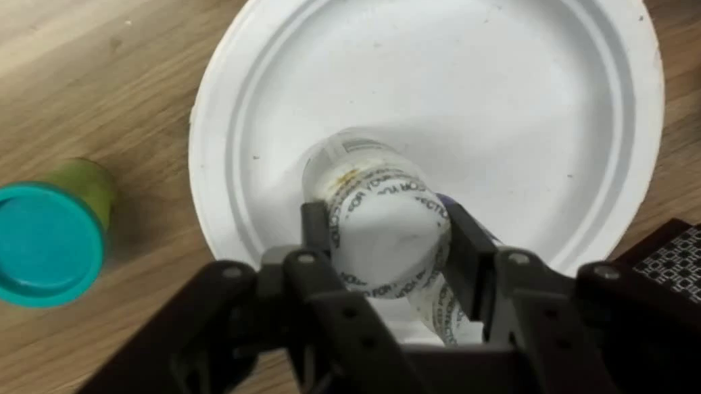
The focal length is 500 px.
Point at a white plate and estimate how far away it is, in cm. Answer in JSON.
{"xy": [455, 34], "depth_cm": 22.6}
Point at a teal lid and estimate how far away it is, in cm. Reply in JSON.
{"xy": [31, 232], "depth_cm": 18.8}
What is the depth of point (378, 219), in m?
0.152
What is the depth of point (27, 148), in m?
0.229
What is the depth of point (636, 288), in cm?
11.2
